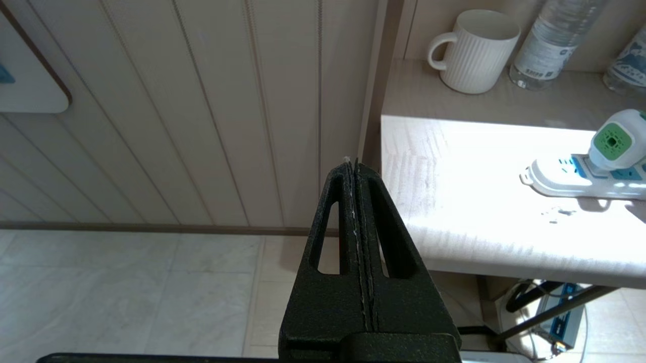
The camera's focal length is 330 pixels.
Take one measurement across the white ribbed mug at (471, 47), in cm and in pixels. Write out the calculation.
Physical size ≈ 11.1 cm
Opposite edges: (444, 33), (505, 65)
Apparent size = √((505 − 444)² + (65 − 33)²) = 69 px
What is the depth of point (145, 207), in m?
1.169
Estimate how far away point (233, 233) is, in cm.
125.7
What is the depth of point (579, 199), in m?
0.421
